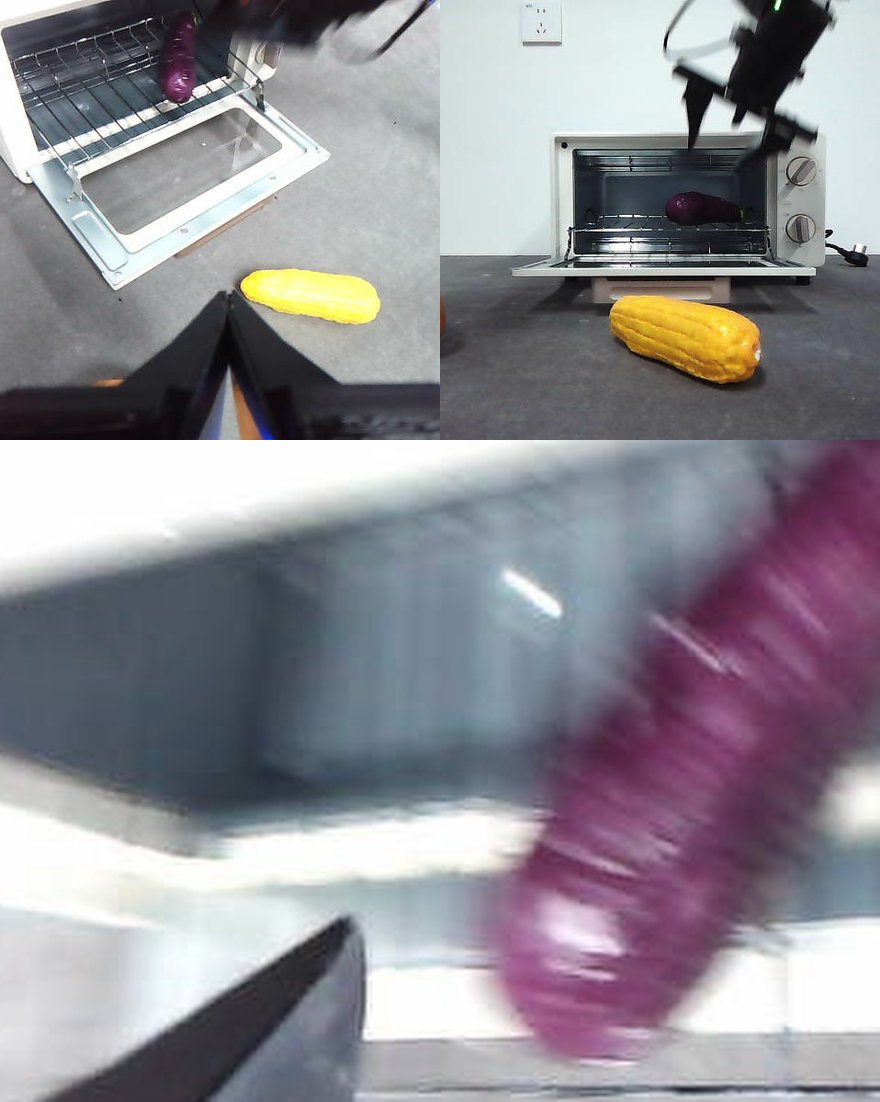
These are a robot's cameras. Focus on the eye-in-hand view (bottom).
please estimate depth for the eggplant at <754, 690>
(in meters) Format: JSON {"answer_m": 0.177}
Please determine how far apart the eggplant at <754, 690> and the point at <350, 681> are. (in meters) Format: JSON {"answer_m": 0.171}
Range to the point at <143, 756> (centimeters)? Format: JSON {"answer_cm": 31.0}
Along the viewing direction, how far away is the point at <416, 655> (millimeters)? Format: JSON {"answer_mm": 325}
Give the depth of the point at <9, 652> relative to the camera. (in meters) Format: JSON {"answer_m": 0.291}
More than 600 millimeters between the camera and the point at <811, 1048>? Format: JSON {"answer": false}
